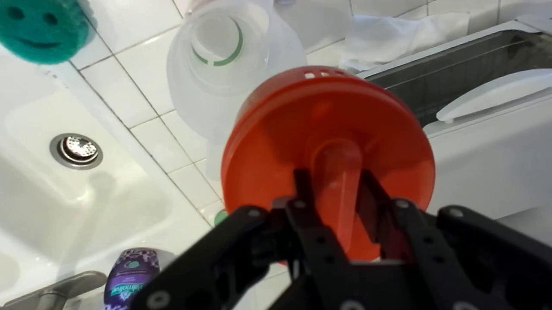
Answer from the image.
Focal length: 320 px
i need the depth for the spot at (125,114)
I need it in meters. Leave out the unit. 0.504
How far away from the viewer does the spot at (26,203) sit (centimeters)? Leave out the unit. 74.5
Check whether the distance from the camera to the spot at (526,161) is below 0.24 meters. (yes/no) No.
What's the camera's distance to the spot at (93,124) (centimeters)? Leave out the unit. 73.1
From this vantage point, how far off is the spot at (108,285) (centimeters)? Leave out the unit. 64.7
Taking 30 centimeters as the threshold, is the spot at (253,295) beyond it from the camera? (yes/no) Yes.
